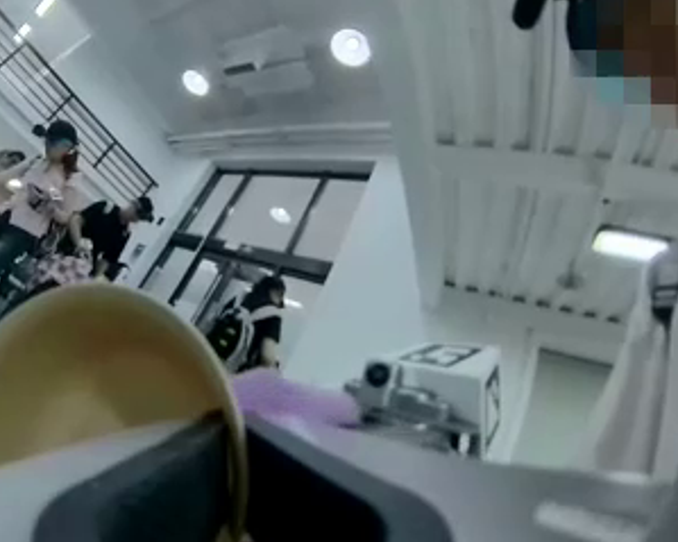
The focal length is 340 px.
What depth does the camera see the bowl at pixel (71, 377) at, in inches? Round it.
4
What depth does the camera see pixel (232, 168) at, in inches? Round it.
250
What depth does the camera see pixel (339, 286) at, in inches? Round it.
162
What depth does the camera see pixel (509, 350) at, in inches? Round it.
136
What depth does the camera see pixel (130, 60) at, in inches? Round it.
194
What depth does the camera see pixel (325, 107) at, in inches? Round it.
215
